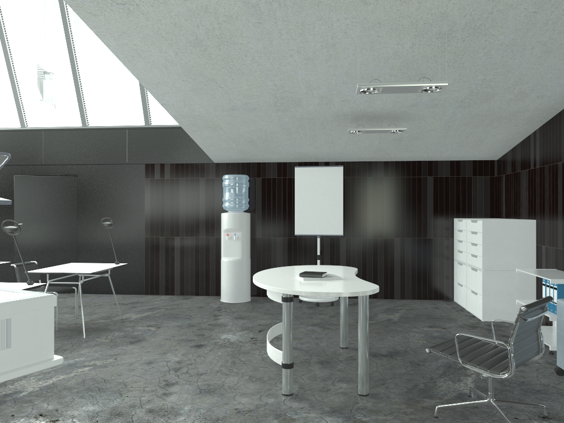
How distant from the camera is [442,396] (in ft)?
11.0

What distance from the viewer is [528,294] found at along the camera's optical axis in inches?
218

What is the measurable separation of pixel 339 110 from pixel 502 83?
1.55 metres

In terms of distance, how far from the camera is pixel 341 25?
3446mm

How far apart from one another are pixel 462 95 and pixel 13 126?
6.59 metres

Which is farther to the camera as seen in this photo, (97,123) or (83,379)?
(97,123)

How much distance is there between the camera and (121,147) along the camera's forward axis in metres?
7.39

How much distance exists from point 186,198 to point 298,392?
14.5 ft

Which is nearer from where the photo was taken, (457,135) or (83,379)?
(83,379)

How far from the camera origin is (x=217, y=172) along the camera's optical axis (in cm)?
724

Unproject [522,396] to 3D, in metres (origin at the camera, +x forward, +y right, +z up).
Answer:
(3.34, 1.65, -1.27)

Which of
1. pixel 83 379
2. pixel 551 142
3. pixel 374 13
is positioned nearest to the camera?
pixel 374 13

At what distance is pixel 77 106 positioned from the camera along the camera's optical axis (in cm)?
740

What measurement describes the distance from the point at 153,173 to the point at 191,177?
1.93 feet

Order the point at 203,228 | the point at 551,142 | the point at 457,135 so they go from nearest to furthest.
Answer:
the point at 551,142, the point at 457,135, the point at 203,228

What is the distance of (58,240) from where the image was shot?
24.5 ft

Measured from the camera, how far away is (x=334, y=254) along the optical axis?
7065 millimetres

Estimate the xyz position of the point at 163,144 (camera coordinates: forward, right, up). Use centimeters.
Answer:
(733, -177, 100)

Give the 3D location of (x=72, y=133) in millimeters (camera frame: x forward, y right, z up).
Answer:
(7473, -3206, 1192)

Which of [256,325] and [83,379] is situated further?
[256,325]

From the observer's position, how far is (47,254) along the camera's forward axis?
7432 mm

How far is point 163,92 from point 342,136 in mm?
2244

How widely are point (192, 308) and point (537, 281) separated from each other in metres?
4.16
